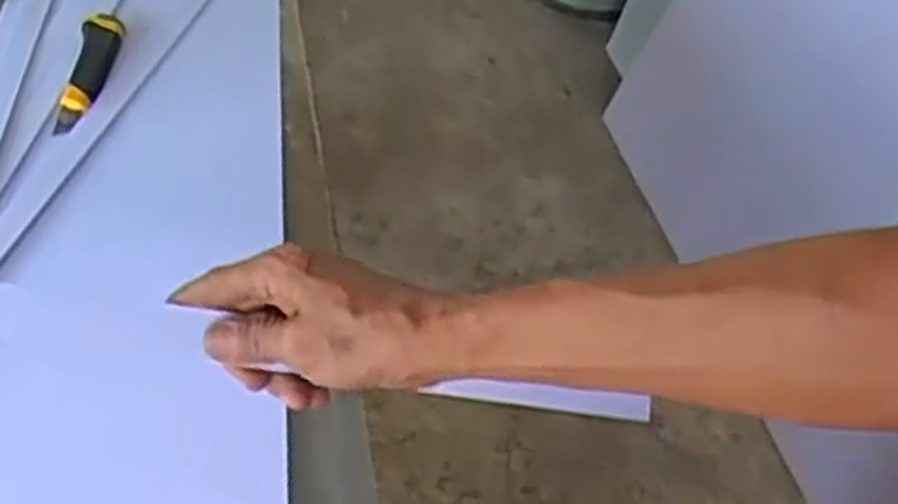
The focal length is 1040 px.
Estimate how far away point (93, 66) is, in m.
0.965
